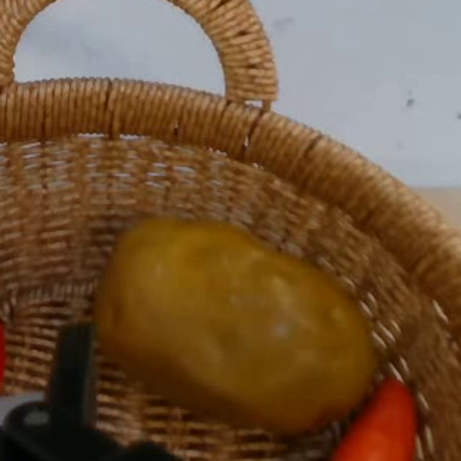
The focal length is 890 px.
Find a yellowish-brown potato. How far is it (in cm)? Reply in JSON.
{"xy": [235, 321], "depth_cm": 27.1}
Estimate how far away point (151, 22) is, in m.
0.46
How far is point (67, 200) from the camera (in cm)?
33.9
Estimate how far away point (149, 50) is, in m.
0.45
